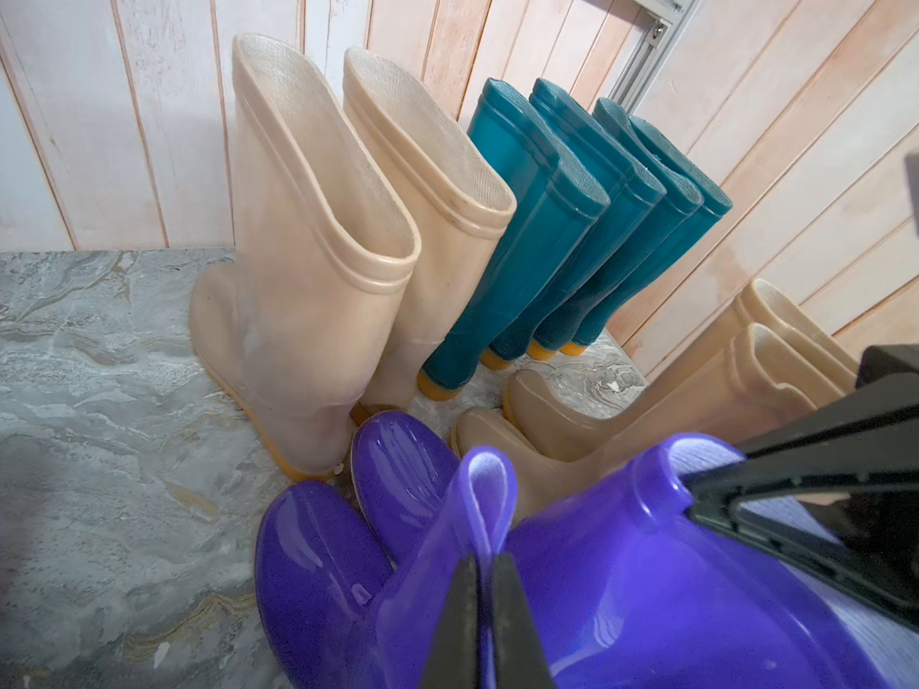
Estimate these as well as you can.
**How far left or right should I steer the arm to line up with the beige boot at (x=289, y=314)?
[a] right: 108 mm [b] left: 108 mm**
b

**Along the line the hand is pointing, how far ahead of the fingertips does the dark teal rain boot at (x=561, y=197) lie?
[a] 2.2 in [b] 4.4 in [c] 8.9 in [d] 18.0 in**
c

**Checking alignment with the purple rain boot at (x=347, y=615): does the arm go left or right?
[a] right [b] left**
b

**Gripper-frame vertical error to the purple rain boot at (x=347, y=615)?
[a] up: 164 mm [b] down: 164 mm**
b

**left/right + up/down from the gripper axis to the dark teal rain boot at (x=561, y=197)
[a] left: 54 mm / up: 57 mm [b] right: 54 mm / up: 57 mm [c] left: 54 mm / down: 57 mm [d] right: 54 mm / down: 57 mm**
b

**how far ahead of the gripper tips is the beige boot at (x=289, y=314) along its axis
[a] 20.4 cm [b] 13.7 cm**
b

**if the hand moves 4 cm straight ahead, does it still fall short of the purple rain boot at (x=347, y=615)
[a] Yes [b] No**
a

